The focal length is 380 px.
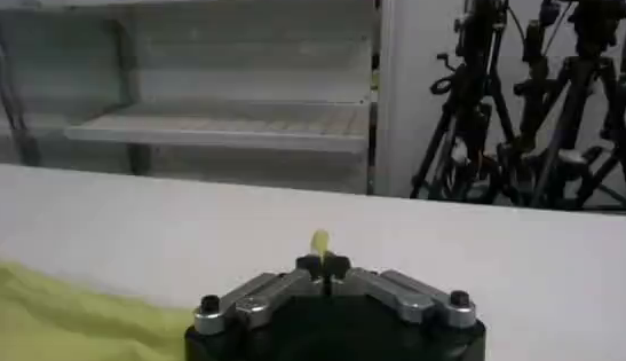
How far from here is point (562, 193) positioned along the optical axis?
104.3 centimetres

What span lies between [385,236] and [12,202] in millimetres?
490

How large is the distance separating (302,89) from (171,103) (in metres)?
0.48

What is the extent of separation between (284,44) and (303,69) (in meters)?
0.10

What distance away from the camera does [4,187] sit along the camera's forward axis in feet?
1.80

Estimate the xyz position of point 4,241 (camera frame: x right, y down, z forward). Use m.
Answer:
(-0.335, 0.066, 0.406)

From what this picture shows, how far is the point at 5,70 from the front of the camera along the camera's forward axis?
0.98 metres

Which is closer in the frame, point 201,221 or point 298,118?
point 201,221

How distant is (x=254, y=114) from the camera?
120.3cm

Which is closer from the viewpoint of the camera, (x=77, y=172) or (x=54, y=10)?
(x=77, y=172)

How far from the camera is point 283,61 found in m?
1.27

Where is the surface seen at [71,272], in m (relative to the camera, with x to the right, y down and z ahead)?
(-0.226, 0.085, 0.351)

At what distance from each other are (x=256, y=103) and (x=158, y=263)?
1.01 metres

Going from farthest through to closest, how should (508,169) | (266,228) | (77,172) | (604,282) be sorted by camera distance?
1. (508,169)
2. (77,172)
3. (266,228)
4. (604,282)

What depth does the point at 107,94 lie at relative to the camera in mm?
1313

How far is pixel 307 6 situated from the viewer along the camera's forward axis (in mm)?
1194

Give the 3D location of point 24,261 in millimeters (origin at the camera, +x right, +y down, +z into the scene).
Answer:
(-284, 80, 369)

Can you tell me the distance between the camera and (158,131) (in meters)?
1.06

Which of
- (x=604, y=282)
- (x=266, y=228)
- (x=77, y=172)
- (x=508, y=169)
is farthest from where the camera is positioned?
(x=508, y=169)

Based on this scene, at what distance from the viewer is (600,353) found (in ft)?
0.82

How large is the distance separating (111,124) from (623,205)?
5.146 feet

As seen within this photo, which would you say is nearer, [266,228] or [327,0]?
[266,228]

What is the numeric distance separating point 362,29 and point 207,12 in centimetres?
52.4
